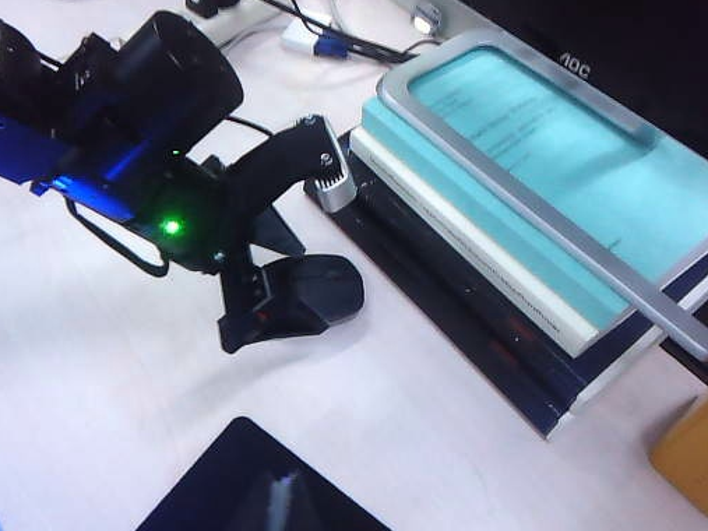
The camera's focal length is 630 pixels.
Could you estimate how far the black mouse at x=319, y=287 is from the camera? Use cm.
about 48.6 centimeters
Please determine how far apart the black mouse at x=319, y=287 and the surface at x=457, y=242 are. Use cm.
about 11.2 centimeters
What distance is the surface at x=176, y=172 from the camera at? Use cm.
about 36.2 centimeters
